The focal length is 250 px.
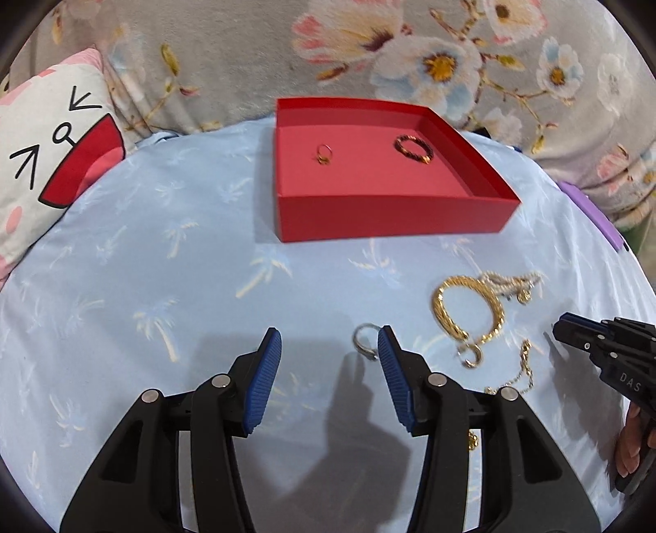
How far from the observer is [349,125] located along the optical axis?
13.67 inches

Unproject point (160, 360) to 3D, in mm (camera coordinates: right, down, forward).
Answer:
(-102, 58, 122)

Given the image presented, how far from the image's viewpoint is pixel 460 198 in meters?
0.184

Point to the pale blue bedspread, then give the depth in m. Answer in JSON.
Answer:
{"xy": [163, 267], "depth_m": 0.173}

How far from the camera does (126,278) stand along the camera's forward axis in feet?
0.526

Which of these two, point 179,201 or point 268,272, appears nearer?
point 268,272

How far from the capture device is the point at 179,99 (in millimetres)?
327

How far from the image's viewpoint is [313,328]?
0.150 m

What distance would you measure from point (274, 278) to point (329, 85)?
0.377 meters

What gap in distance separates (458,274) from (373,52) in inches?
15.13

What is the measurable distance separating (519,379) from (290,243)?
8.01 inches

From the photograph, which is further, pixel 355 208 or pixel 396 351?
pixel 355 208

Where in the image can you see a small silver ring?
(364,340)

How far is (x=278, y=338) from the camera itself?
0.113 m

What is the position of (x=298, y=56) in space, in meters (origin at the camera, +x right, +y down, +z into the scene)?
(-0.048, -0.345, 0.306)

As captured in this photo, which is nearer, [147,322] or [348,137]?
[147,322]

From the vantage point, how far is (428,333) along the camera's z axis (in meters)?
0.151

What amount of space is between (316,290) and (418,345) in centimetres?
7.7

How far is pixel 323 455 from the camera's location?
99mm
